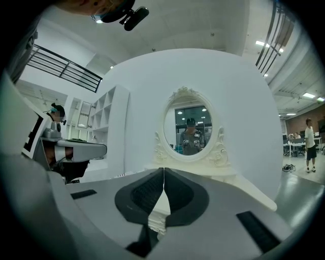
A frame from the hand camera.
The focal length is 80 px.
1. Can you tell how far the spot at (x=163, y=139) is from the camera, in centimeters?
72.1 cm
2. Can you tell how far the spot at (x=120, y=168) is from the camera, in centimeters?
89.3 cm
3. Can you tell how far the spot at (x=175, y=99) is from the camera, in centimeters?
76.4 cm
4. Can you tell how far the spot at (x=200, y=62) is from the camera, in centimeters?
70.2 cm
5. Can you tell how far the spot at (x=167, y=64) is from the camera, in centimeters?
89.9 cm
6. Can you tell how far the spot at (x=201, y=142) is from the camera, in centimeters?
62.1 cm
